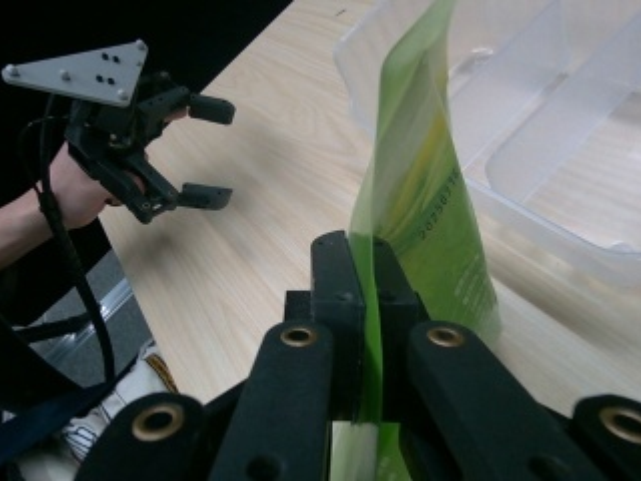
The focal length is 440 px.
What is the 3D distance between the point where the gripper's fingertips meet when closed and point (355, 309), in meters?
0.034

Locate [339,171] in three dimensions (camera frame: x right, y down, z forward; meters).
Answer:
(0.016, -0.060, 0.376)

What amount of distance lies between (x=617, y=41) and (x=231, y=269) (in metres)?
0.308

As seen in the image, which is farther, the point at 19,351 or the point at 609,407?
the point at 19,351

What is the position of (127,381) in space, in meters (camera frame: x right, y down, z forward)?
(-0.174, 0.127, 0.384)

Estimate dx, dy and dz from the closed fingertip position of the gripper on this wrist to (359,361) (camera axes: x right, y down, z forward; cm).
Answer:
(0.2, 1.4, -3.2)

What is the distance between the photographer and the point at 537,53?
297 millimetres

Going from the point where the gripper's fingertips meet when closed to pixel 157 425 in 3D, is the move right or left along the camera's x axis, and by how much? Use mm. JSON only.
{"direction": "left", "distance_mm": 27}

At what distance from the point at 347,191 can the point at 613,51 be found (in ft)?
0.633

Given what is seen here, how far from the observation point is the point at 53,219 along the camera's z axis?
355 mm

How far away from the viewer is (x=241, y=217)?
0.406 meters

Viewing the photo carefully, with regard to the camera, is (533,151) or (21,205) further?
(21,205)

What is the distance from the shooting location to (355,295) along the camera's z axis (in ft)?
0.268

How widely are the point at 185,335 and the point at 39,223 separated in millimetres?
166

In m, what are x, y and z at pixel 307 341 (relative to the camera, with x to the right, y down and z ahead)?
(-0.002, 0.016, 0.071)

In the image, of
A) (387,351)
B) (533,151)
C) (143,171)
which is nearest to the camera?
(387,351)

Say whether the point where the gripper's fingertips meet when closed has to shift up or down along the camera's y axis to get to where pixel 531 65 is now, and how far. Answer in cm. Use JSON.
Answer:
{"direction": "up", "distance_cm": 12.9}

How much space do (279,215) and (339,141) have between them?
87 mm

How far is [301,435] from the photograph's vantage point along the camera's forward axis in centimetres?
5.2

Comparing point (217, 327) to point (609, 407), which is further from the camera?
point (217, 327)

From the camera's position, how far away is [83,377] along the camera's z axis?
1.390 metres

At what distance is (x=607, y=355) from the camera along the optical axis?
221 millimetres

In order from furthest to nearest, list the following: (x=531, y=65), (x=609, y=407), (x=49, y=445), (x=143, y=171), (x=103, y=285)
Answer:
1. (x=103, y=285)
2. (x=49, y=445)
3. (x=143, y=171)
4. (x=531, y=65)
5. (x=609, y=407)

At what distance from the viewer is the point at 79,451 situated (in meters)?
0.361

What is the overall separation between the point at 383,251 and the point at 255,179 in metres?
0.339

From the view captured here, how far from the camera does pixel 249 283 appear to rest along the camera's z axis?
0.359 m

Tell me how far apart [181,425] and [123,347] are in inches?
59.96
